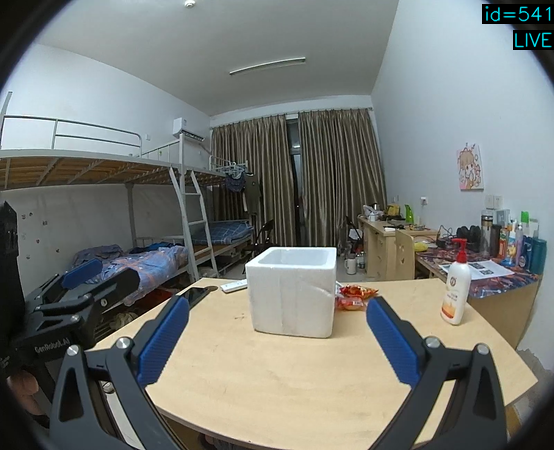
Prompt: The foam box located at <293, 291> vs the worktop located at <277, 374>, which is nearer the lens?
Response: the worktop

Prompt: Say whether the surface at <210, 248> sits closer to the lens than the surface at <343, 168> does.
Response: yes

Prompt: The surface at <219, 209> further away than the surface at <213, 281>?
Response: yes

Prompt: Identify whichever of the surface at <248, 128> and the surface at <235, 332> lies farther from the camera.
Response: the surface at <248, 128>

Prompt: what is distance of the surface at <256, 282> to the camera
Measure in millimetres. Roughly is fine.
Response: 420 millimeters

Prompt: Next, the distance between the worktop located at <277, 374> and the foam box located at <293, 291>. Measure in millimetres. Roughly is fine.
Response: 162 millimeters

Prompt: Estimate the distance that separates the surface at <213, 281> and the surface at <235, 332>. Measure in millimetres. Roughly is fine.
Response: 376 millimeters

